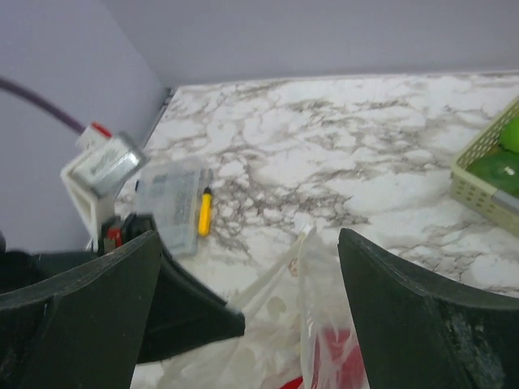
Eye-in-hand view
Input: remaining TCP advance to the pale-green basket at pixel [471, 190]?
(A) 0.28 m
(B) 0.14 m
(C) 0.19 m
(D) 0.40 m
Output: C
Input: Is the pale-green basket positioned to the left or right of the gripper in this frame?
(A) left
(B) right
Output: B
